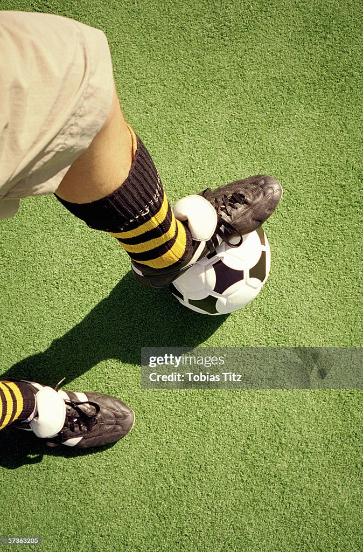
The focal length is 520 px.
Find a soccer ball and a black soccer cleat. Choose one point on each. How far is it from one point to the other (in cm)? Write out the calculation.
Soccer ball: at (226, 276), depth ≈ 102.0 cm
Black soccer cleat: at (217, 222), depth ≈ 100.9 cm
Gap in the image plane ≈ 10.7 cm
Depth gap = 102.0 - 100.9 = 1.1 cm
Straight-line distance = sqrt(gap in the image plane^2 + depth gap^2) = sqrt(10.7^2 + 1.1^2) = 10.8 cm
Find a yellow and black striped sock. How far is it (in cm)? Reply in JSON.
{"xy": [139, 215], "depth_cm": 74.5}
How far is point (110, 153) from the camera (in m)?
0.680
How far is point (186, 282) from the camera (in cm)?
104.1
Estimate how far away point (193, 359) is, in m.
1.166
